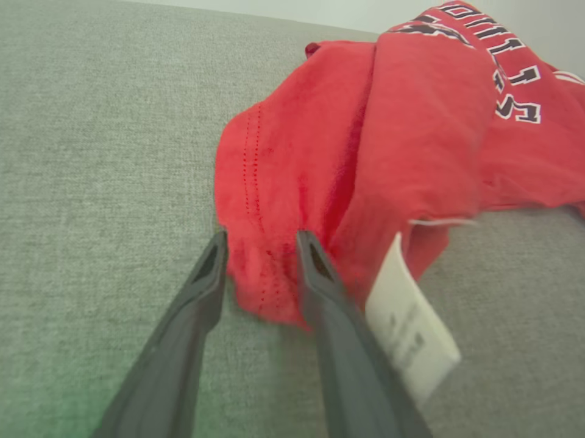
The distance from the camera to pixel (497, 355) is 0.12 m.
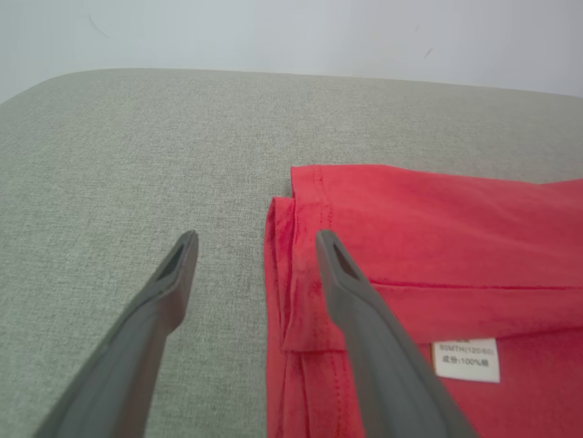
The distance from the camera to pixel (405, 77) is 0.58 m.
